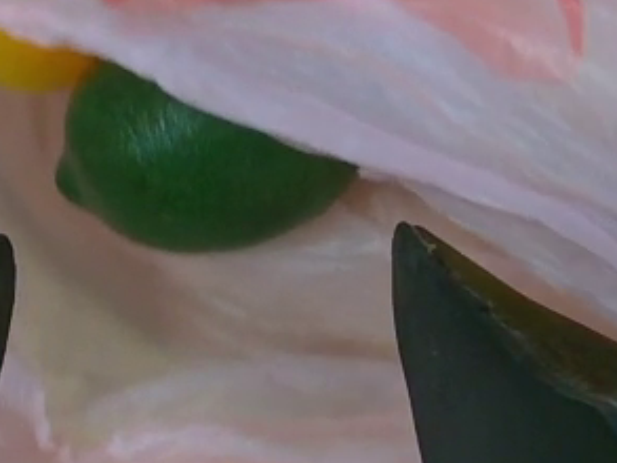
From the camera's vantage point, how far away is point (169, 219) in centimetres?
20.2

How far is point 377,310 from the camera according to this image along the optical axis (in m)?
0.25

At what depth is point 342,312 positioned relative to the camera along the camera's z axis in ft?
0.83

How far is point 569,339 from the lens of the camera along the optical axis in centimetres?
9.8

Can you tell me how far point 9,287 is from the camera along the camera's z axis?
0.15 m

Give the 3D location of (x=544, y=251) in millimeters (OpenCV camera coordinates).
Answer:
(52, 4, 193)

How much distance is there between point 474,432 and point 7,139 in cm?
21.7

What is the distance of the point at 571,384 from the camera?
0.273 ft

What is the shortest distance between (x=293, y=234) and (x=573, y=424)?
173 millimetres

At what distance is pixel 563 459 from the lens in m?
0.08

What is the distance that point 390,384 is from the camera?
0.802ft

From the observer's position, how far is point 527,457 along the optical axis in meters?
0.09

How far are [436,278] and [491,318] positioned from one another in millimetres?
19

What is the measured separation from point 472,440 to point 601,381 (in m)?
0.03

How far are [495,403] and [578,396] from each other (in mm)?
18

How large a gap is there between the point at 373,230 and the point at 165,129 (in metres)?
0.07

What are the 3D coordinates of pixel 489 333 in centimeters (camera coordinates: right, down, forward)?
(2.0, 1.1, 9.8)

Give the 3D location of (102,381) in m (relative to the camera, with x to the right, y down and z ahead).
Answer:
(-0.067, 0.049, 0.272)
